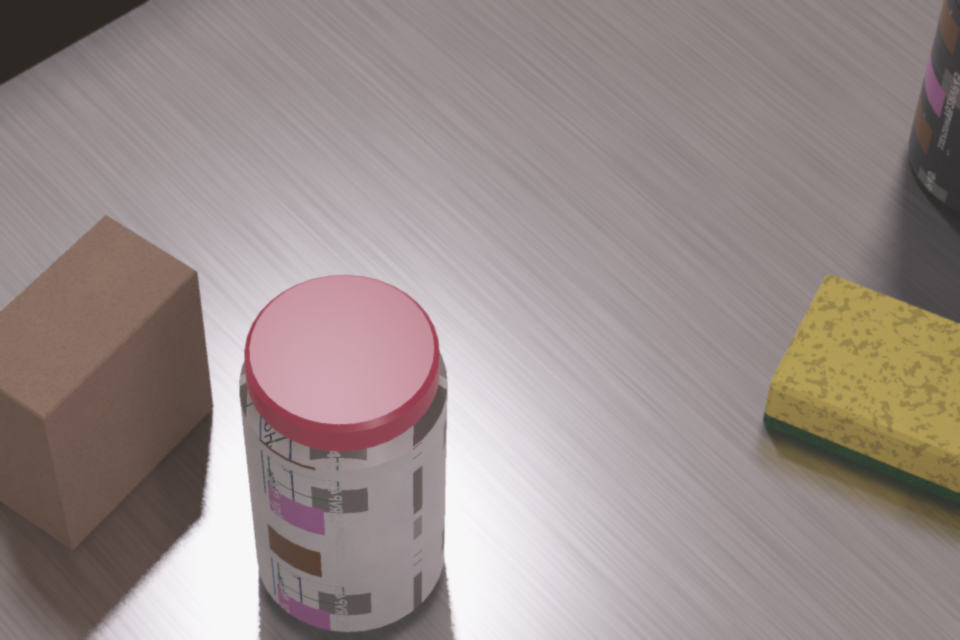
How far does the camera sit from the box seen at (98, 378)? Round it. 84 cm
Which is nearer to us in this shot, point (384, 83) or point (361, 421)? Point (361, 421)
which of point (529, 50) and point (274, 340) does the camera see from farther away Point (529, 50)
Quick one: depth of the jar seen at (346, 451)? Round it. 78 cm
